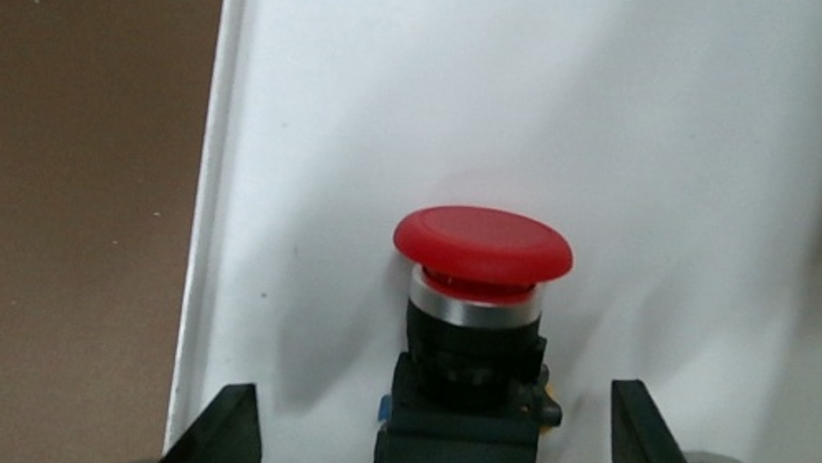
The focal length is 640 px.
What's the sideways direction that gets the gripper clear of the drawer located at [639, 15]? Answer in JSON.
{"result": "left"}
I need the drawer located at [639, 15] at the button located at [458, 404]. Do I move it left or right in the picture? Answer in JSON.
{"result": "left"}
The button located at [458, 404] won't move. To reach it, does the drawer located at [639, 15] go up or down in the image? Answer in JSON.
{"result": "down"}
